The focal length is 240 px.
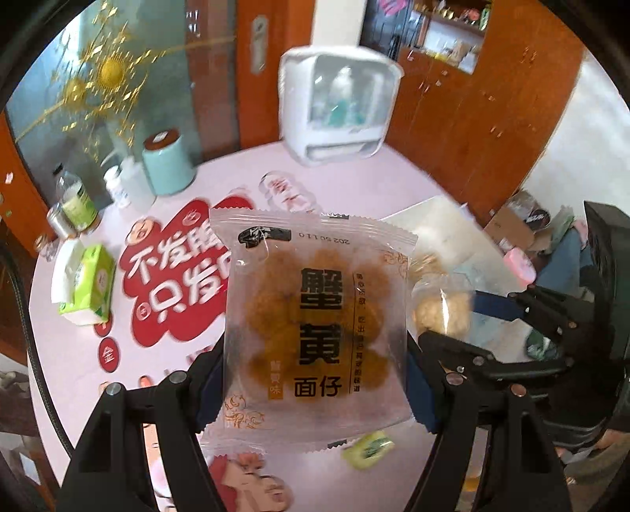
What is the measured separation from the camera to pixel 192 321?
13.18 inches

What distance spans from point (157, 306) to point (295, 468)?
1.062 feet

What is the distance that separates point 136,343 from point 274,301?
1.172 feet

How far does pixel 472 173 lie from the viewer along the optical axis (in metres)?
1.459

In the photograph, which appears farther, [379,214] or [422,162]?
[422,162]

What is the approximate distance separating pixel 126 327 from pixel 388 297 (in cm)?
41.3

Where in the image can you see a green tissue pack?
(86,284)

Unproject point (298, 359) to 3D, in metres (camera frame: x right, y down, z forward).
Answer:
(-0.006, 0.035, 0.086)

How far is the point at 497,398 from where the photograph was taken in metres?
0.060

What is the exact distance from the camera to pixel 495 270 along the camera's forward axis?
14.76 inches

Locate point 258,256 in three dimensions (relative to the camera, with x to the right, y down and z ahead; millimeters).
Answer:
(-22, -4, 95)

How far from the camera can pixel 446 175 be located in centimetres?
168.6

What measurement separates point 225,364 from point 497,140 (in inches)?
75.77

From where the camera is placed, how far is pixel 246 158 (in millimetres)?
571

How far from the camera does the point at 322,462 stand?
244 mm

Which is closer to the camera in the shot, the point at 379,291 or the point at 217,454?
the point at 379,291

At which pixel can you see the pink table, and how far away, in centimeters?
(244,169), 54.6 centimeters

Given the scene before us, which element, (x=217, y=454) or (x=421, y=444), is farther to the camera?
(x=421, y=444)

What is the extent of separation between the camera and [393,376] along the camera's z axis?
91mm
